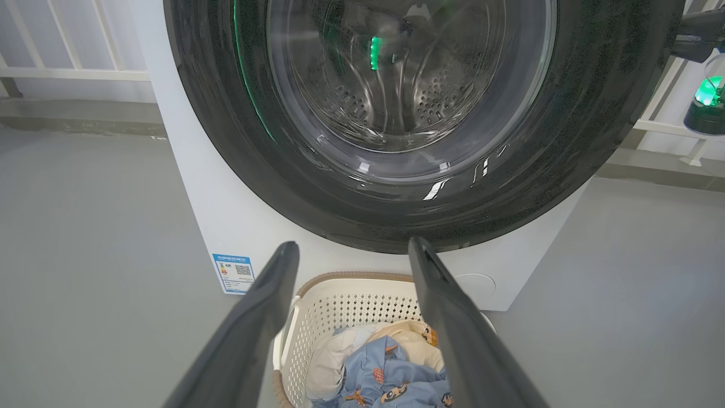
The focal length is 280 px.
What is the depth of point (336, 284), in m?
0.479
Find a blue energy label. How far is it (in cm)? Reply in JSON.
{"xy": [233, 272], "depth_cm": 51.2}
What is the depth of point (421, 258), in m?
0.096
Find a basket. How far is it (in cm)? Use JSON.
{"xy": [351, 306], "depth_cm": 50.2}
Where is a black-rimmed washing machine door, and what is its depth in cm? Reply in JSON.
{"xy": [567, 141], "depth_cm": 30.8}
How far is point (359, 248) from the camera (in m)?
0.429
